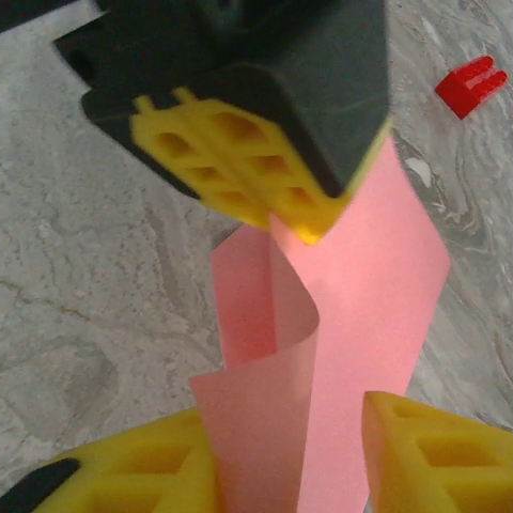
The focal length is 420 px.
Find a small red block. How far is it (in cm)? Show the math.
Pixel: (470, 86)
Edge pixels: (458, 68), (484, 99)
Span in the image = sqrt((484 - 458)**2 + (99 - 68)**2) = 40 px
Actual span ~ 3.0 cm
Depth = focal length * actual span / span in the image = 420 * 3.0 / 40 = 31.5 cm
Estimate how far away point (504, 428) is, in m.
0.196
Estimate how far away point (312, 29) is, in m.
0.073
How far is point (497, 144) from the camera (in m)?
0.322
